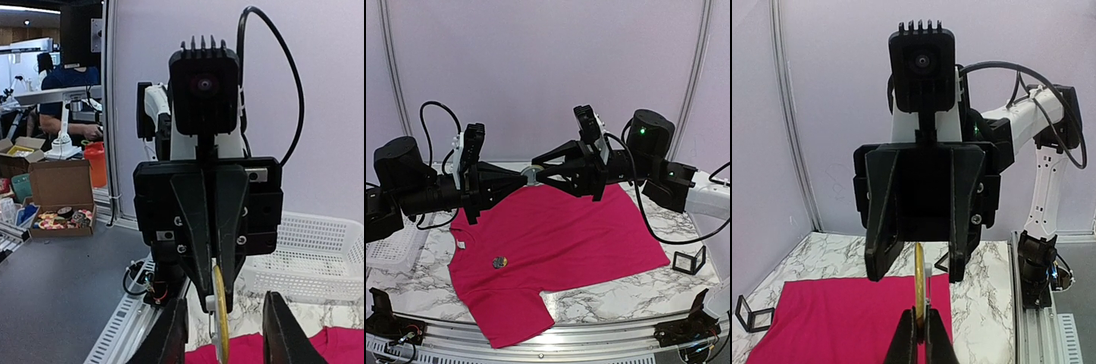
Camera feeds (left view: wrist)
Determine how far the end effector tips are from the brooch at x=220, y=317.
5 mm from the fingertips.
